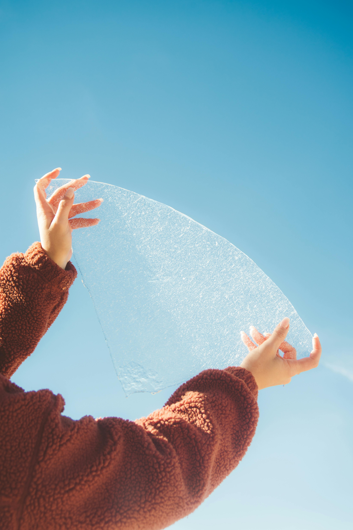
Tell me how far it is between point column 4, row 344 and the jacket cuff at column 50, row 267. Round it. Spell it out. eleven centimetres
Give the depth of point column 218, row 415 relative to the camera. Round it. Spell it out. forty-nine centimetres
how far is point column 30, row 423 from point column 218, row 415 in real life
Round it. Spell it out. twenty-one centimetres
What's the camera depth reading for the jacket cuff at column 50, row 267? Round it. Spell it out. fifty-six centimetres
Who is nearer to the camera, point column 4, row 344 or point column 30, row 423? point column 30, row 423
Tell me how far into the scene point column 25, row 440 sits, measured from the camera. Round it. Spell it out. thirty-nine centimetres
